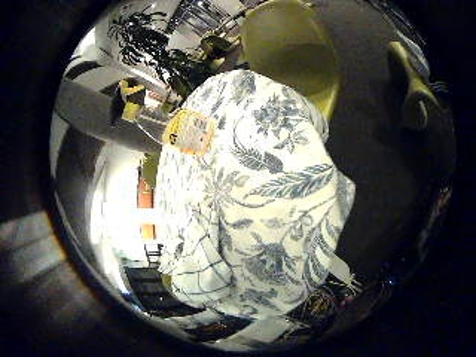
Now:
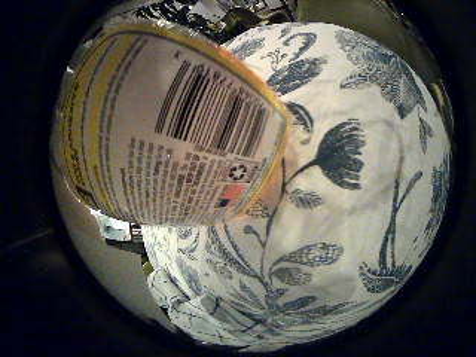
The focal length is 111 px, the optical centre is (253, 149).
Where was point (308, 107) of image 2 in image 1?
[217, 114]
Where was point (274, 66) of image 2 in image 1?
[213, 102]
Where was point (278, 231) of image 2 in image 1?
[212, 147]
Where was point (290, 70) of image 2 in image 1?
[216, 103]
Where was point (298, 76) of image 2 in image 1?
[217, 105]
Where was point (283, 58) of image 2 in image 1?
[215, 98]
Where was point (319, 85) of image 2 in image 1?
[221, 107]
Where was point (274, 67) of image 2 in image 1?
[213, 103]
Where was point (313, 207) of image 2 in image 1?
[217, 137]
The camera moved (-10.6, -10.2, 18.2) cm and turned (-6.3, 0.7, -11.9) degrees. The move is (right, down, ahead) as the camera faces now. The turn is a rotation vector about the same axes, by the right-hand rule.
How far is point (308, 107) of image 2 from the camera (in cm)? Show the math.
Match in image 1: (217, 114)
Lens distortion: too large to triangulate
Depth by eye ≈ 6.9 cm
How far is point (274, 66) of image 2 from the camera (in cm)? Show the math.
Match in image 1: (213, 102)
Lens distortion: too large to triangulate
Depth by eye ≈ 9.6 cm
